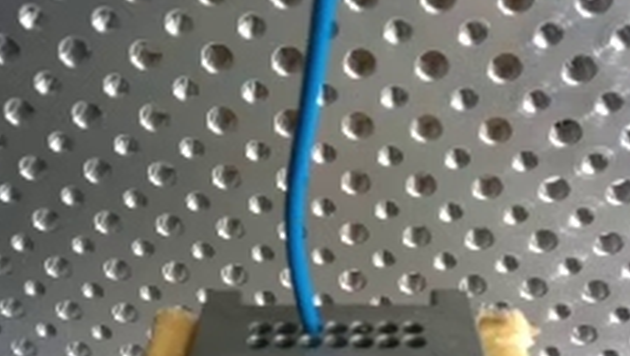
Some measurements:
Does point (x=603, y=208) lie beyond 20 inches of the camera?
no
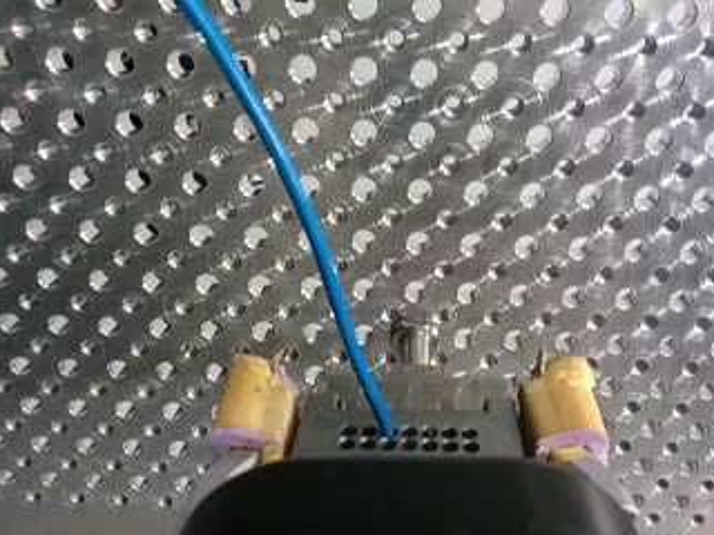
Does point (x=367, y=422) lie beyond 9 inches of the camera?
no
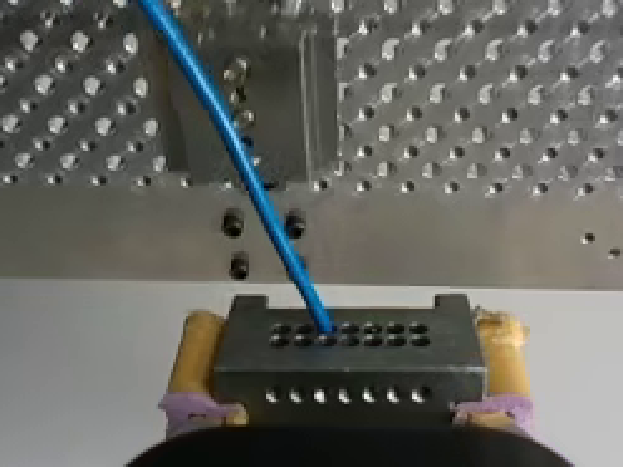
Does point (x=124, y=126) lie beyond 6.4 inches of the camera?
yes
